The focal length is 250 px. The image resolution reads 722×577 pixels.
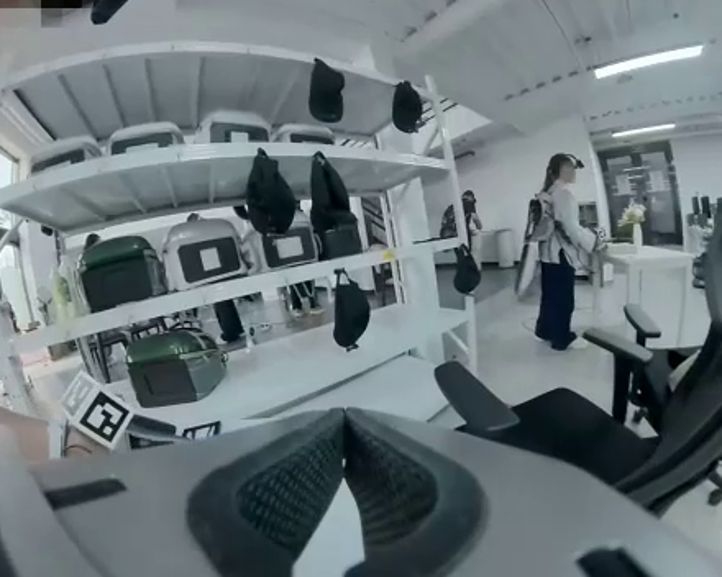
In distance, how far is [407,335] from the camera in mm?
1181

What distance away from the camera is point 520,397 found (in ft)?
4.682

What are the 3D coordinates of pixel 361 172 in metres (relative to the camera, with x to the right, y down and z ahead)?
(0.008, -0.563, 1.141)

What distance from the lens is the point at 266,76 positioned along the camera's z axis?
0.816 metres

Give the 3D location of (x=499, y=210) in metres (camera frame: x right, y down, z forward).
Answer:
(2.715, -1.515, 4.411)

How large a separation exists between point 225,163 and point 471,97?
331.7 cm

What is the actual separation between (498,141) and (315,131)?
4610mm

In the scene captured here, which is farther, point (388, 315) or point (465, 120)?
point (465, 120)

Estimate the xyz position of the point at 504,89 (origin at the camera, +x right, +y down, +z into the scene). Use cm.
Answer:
(193.9, -263.7, 252.5)

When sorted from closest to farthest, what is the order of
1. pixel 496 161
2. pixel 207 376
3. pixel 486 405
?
pixel 486 405
pixel 207 376
pixel 496 161

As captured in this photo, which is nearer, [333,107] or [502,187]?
[333,107]

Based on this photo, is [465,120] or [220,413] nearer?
[220,413]

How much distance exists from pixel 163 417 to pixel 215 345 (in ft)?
1.114

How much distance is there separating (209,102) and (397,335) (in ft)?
4.741

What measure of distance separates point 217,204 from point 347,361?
3.344ft

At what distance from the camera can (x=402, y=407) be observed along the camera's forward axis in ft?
4.297

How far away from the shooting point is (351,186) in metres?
1.407

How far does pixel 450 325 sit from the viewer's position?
1306mm

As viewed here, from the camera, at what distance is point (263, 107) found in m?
1.044

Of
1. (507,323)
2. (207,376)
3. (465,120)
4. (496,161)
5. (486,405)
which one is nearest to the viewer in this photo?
(486,405)

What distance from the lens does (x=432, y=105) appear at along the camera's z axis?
1.203 m

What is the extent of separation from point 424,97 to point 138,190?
1448 millimetres

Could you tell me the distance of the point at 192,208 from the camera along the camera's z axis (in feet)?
3.518
